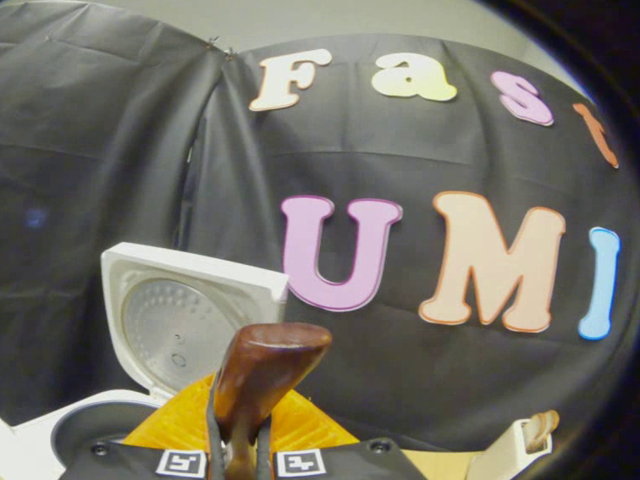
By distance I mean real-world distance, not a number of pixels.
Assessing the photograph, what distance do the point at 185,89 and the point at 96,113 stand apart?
37.3 cm

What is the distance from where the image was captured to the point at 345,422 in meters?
0.563

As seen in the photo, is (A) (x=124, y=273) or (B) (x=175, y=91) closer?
(A) (x=124, y=273)

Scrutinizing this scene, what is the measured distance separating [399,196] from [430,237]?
125 millimetres

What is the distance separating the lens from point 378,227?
2.041 ft

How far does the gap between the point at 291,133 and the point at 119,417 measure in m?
0.835

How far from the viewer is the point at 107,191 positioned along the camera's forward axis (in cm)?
51.4

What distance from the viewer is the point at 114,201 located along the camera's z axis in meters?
0.538

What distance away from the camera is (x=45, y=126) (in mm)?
312

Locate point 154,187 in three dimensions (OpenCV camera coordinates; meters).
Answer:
(-0.438, -0.176, 0.637)

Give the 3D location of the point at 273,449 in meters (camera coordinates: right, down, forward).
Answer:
(-0.009, 0.081, 0.067)

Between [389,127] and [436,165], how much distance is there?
0.535ft

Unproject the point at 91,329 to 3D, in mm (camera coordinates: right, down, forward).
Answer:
(-552, 252, 468)

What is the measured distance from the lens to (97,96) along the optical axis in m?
0.429

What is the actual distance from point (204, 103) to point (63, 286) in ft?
2.573

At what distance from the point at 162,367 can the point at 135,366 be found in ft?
0.165

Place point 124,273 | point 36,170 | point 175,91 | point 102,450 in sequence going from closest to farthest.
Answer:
point 102,450 → point 124,273 → point 36,170 → point 175,91

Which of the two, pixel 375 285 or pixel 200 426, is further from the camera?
pixel 375 285

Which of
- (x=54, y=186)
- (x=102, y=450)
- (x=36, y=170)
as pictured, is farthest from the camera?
(x=54, y=186)

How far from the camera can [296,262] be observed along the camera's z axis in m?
0.687

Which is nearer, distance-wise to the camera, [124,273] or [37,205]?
[124,273]

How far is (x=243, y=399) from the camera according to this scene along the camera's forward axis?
74 mm

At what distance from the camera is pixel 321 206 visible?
26.82 inches
